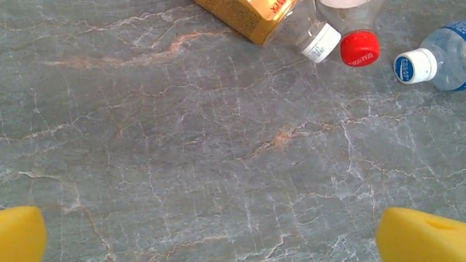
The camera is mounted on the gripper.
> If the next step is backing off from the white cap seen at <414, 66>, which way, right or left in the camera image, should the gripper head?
left
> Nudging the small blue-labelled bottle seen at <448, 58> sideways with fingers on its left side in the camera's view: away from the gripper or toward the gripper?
away from the gripper
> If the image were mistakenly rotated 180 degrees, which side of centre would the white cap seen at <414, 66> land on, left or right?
left
